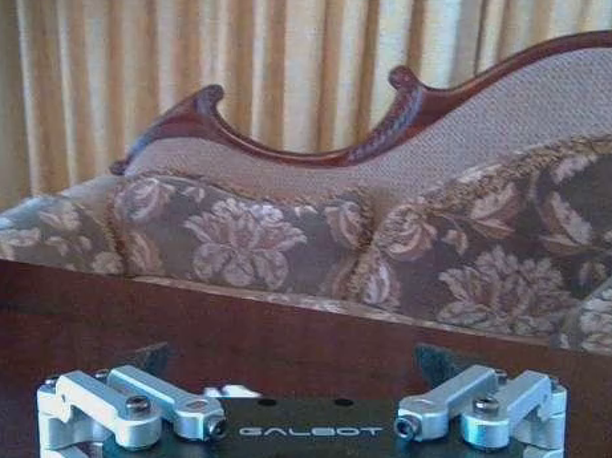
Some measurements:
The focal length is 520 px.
I'm wondering how far the spot at pixel (x=17, y=3) is from the spot at pixel (x=386, y=122). Answer in metres. Tell me briefly.
That's roughly 1.70 metres.
Can you tell if the spot at pixel (x=17, y=3) is more than 0.84 metres away from the camera? Write 1 for yes and 0 for no.
1
which one is more distant the spot at pixel (x=320, y=251) or the spot at pixel (x=73, y=71)
Tell me briefly.
The spot at pixel (x=73, y=71).
Does the spot at pixel (x=352, y=94) or the spot at pixel (x=386, y=122) sit farther from the camera? Tell me briefly.
That would be the spot at pixel (x=352, y=94).
Let me know the depth of the spot at pixel (x=513, y=260). Answer in metres. Tell me briefly.
1.19 metres.
